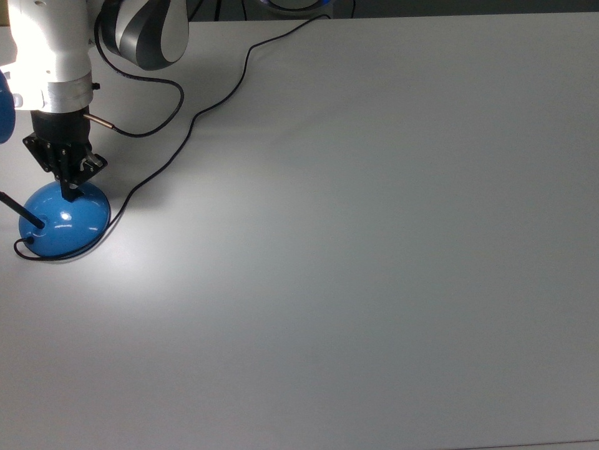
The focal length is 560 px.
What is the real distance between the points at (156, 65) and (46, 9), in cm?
14.4
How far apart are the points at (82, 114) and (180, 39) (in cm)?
17.6
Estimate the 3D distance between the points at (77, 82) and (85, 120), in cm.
7.1
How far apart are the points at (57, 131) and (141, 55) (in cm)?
16.1
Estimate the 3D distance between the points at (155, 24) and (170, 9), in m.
0.029
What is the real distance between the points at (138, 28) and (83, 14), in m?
0.063
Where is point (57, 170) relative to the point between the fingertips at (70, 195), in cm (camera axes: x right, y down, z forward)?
0.4, -3.5, -4.6
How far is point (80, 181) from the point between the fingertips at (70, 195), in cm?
6.3
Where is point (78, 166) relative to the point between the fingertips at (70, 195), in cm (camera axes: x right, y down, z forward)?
3.1, -4.1, -3.9
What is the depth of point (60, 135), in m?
0.760
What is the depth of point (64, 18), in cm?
65.1
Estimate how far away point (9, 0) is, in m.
0.639
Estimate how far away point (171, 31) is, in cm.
71.6
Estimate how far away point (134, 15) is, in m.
0.698
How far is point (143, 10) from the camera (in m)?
0.697
